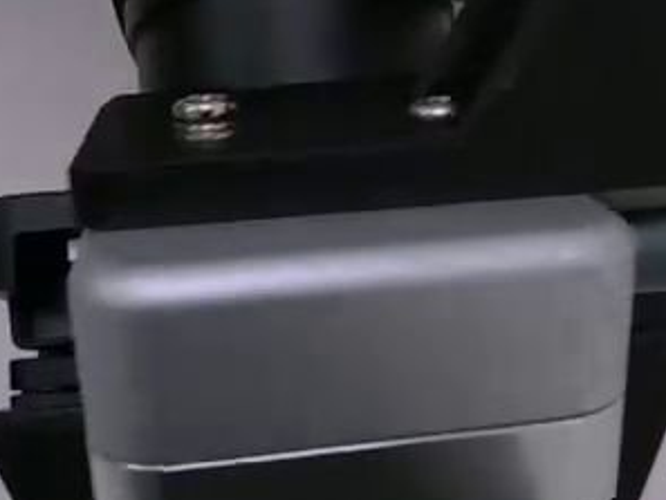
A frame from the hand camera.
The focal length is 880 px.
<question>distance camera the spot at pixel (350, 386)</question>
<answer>63 millimetres</answer>
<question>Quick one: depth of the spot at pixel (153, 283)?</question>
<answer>60 millimetres</answer>
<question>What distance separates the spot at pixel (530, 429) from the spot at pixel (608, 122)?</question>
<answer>24 millimetres</answer>
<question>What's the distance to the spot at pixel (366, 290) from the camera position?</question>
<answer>62 millimetres</answer>
